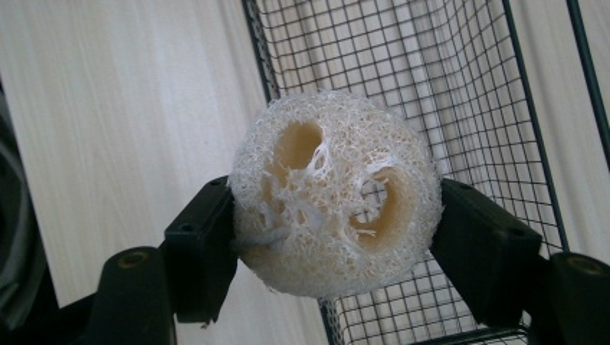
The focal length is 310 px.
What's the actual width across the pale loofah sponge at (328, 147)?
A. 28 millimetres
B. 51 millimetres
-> B. 51 millimetres
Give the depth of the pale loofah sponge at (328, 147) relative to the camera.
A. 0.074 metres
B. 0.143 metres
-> A. 0.074 metres
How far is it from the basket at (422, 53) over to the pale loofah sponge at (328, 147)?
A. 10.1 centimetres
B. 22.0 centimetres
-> B. 22.0 centimetres
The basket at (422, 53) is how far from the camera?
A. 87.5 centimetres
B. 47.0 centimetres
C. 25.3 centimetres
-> C. 25.3 centimetres
